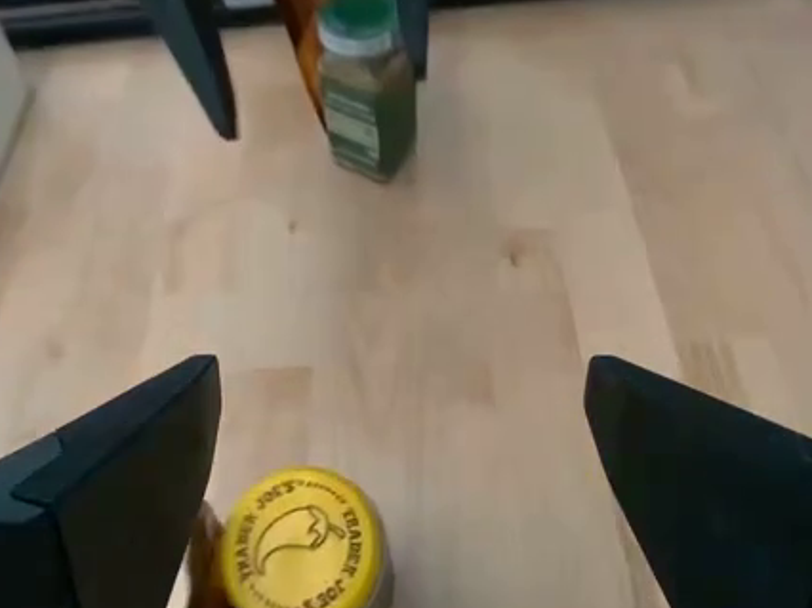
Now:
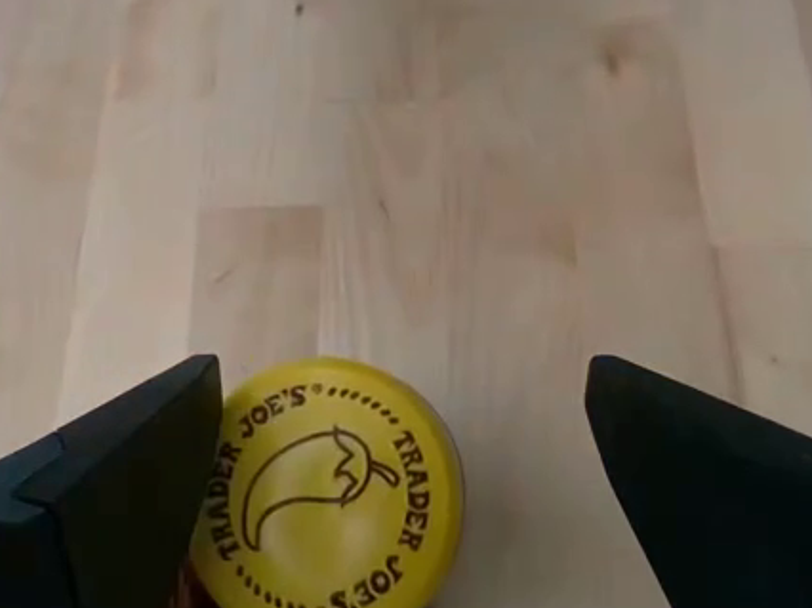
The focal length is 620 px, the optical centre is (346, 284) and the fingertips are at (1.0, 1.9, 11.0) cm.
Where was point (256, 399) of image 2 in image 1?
[266, 487]
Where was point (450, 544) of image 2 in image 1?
[373, 572]
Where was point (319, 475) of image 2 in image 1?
[299, 532]
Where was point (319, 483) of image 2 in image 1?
[298, 536]
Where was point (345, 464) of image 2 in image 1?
[314, 525]
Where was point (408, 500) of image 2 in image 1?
[349, 547]
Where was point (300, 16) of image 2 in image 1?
[293, 232]
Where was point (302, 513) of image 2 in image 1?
[288, 554]
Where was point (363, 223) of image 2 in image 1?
[341, 379]
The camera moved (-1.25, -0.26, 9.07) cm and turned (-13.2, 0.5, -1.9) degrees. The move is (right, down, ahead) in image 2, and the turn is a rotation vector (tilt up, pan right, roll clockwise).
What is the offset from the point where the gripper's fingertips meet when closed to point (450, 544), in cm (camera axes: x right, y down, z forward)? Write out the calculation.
Same point in image 1: (373, 572)
Lens distortion: small
With the camera's turn undone = (373, 572) rotated by (13.2, -0.5, 1.9) degrees = (359, 413)
Parallax in y = 413 - 544 = -131 px
Pixels from centre = 413 - 284 = 129 px
Depth = (focal length * move down - pixels from centre * move ahead) / parallax = (620 * (-0.26) - 129 * 9.07) / (-131) = (-161.2 - 1170.03) / (-131) = -1331.23 / (-131) = 10.2 cm
Right of the camera = (x - centre x) * depth / focal length = (450 - 346) * 10.2 / 620 = 1.7 cm
Down from the camera = (y - centre y) * depth / focal length = (544 - 284) * 10.2 / 620 = 4.3 cm
From the fingertips = (right, down, depth) - fingertips = (1.7, 4.3, 10.2) - (1.0, 1.9, 11.0) = (0.7, 2.4, -0.8) cm
Is that point where the fingertips would close? no
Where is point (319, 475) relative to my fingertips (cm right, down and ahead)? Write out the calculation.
Same point in image 1: (299, 532)
Lens distortion: small
With the camera's turn undone = (299, 532) rotated by (13.2, -0.5, 1.9) degrees = (291, 376)
Parallax in y = 376 - 475 = -99 px
Pixels from centre = 376 - 284 = 92 px
Depth = (focal length * move down - pixels from centre * move ahead) / parallax = (620 * (-0.26) - 92 * 9.07) / (-99) = (-161.2 - 834.44) / (-99) = -995.64 / (-99) = 10.1 cm
Right of the camera = (x - centre x) * depth / focal length = (319 - 346) * 10.1 / 620 = -0.4 cm
Down from the camera = (y - centre y) * depth / focal length = (475 - 284) * 10.1 / 620 = 3.1 cm
From the fingertips = (right, down, depth) - fingertips = (-0.4, 3.1, 10.1) - (1.0, 1.9, 11.0) = (-1.4, 1.2, -0.9) cm
Is that point where the fingertips would close? yes
